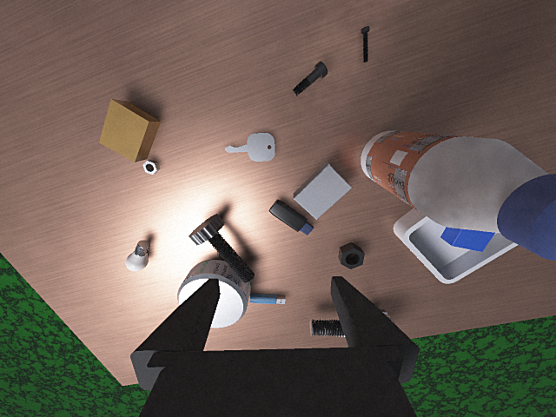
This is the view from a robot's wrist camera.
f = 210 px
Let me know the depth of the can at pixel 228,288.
24.3 cm
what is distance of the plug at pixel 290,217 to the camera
23.4 cm
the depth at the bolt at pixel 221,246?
23.5 cm
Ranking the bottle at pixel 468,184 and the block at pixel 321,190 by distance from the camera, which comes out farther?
the block
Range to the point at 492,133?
20.4 cm
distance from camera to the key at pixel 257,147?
21.4 cm
